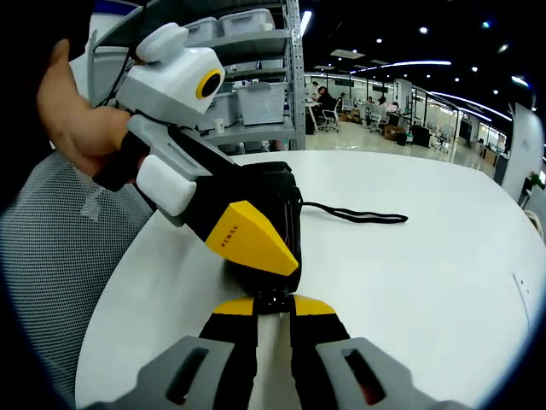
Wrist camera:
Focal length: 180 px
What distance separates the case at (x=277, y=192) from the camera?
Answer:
About 118mm.
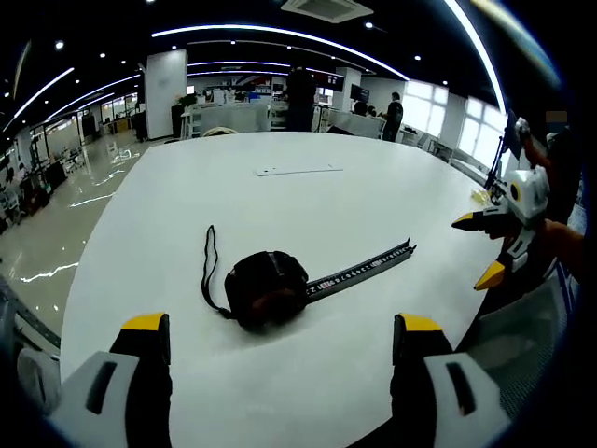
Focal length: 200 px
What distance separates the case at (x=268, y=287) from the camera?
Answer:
About 169mm.
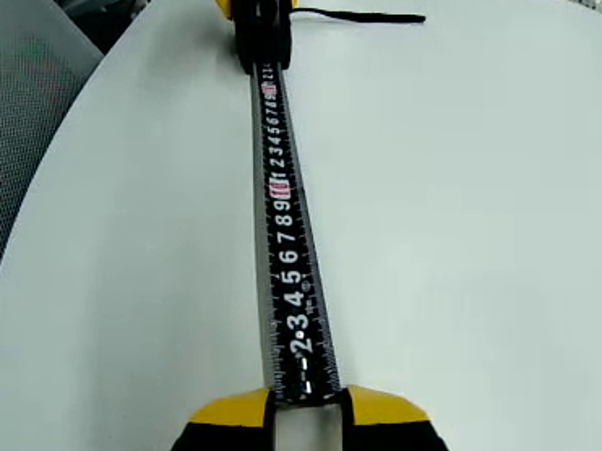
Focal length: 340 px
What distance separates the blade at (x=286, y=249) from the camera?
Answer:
About 152mm.
